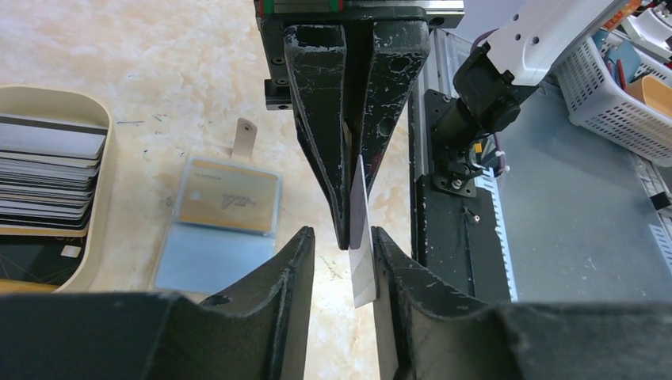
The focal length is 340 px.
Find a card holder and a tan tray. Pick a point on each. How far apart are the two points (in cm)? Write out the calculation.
Card holder: pixel (218, 229), depth ≈ 32.2 cm
Tan tray: pixel (107, 170), depth ≈ 29.0 cm
Offset in the image plane ≈ 10.0 cm
Depth offset = 32.2 - 29.0 = 3.2 cm
Distance = √(offset in the image plane² + depth offset²) = √(10.0² + 3.2²) = 10.5 cm
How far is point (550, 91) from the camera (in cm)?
74.0
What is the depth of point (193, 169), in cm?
33.1
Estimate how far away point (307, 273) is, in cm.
11.0
